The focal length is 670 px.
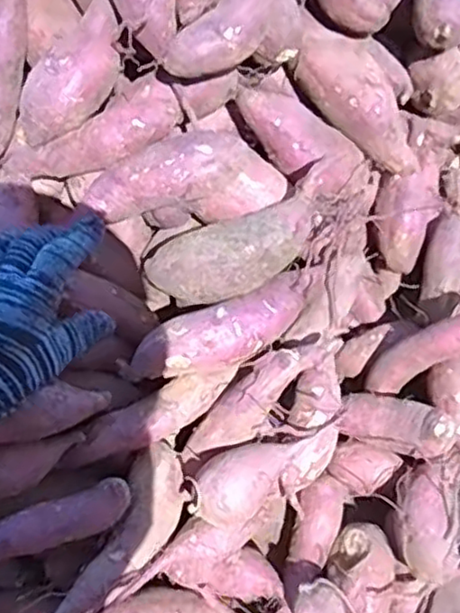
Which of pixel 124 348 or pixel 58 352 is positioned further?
pixel 124 348

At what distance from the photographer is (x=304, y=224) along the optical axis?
539 millimetres

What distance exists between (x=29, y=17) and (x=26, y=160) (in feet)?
0.41

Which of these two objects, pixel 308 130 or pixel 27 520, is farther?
pixel 308 130

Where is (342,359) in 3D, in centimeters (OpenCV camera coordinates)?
(11.0, 5.2, 66.3)

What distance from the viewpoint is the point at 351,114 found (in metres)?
0.59

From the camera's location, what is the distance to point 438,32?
587 millimetres

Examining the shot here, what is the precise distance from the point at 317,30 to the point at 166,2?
158mm

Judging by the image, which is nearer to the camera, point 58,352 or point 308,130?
point 58,352

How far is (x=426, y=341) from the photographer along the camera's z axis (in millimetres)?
594

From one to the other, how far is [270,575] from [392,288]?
12.65 inches

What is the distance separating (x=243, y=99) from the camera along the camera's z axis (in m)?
0.56

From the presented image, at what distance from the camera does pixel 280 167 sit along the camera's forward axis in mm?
591

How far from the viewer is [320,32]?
599 mm

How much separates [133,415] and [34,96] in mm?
264

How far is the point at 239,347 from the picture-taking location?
0.54 metres

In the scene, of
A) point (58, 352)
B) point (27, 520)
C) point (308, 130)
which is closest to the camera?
point (58, 352)

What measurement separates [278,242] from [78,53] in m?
0.21

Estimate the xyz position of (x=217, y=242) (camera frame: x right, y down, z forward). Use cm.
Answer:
(-1.0, -5.0, 53.2)

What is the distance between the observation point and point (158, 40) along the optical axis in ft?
1.68

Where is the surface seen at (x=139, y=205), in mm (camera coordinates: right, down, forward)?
(-75, -83, 546)

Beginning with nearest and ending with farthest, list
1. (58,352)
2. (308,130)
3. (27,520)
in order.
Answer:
(58,352)
(27,520)
(308,130)

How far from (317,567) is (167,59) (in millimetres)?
431
